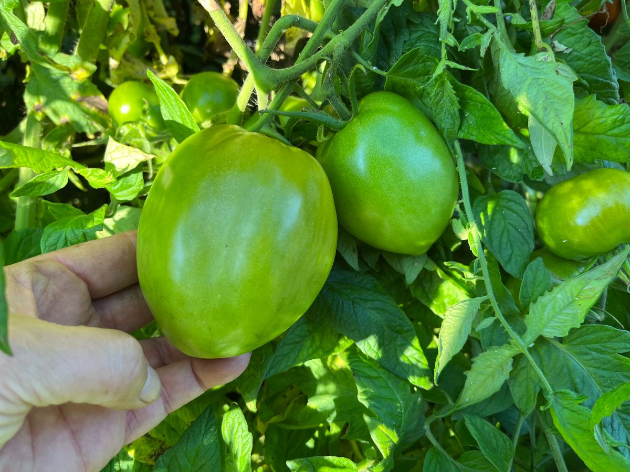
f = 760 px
For the unripe tomato on vine at (391, 176), the width is 2.4 inches.
The breadth of the large green tomato at (233, 239) is about 3.4 inches.
Taking its longest dimension, the green leaf at (542, 93) measures about 2.4 inches.
Along the camera's viewing axis, the unripe tomato on vine at (391, 176) is 14.5 inches out.
The segment joining the large green tomato at (233, 239) and the green leaf at (542, 93) has a length of 5.9 inches.
